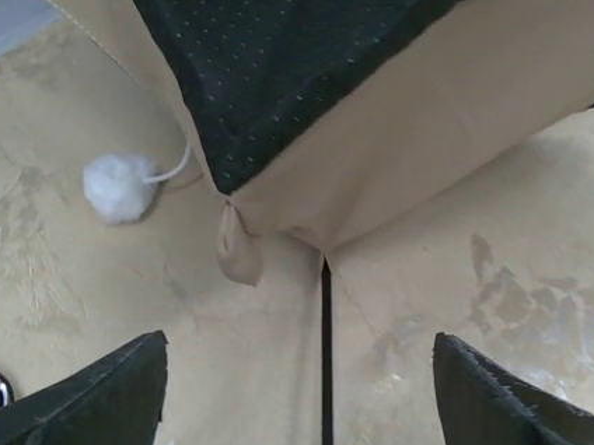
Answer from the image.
**If this photo were flipped upside down, would the black dotted underside @ 271,18 appear above the white pompom @ 118,188?**
no

**To set a cup at the far right of the pair in the image, next to which object should it go, the white pompom @ 118,188 or the black dotted underside @ 271,18?**
the black dotted underside

**If this photo were flipped top-to-bottom, on which side would the white pompom @ 118,188 appear, left or right?**
left

**If they were exactly equal in size, which would fill more of the frame: the white pompom @ 118,188 or the black dotted underside @ 271,18?**
the black dotted underside

**Judging sizes from this photo as if everything were the same distance away, would you underestimate or overestimate the size of the black dotted underside @ 271,18 relative to the white pompom @ 118,188?**
overestimate

**If the image is covered over from the bottom upward, is the white pompom @ 118,188 hidden before the black dotted underside @ 271,18?**
yes

